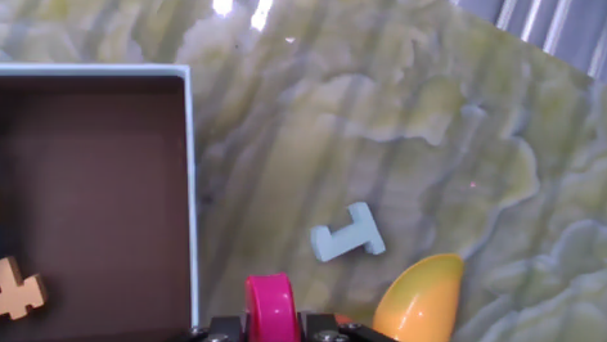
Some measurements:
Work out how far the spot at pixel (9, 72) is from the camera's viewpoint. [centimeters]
27.6
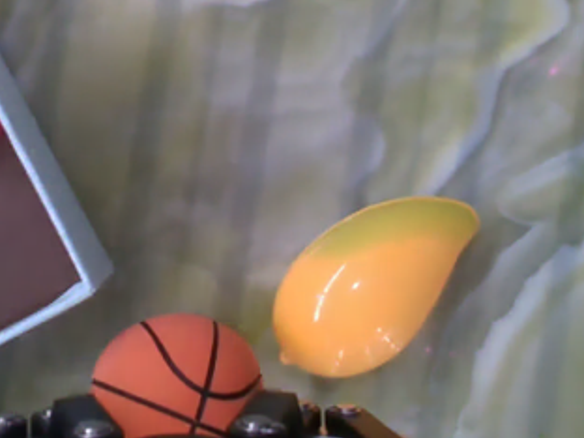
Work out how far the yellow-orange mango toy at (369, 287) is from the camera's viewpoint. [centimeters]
28.8
